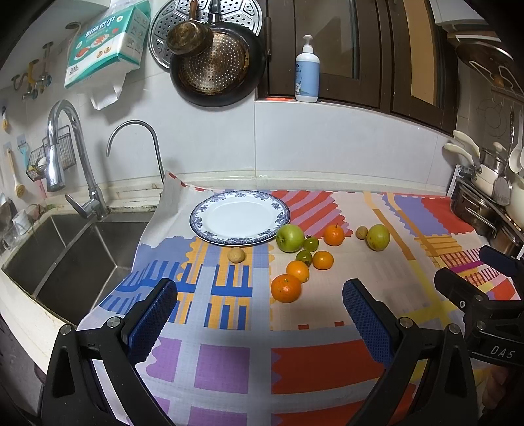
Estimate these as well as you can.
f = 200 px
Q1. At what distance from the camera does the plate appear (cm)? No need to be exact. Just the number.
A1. 44

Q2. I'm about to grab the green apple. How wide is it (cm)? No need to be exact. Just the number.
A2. 5

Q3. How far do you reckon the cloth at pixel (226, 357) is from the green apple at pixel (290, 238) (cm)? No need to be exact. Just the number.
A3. 21

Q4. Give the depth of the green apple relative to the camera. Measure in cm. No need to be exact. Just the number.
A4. 33

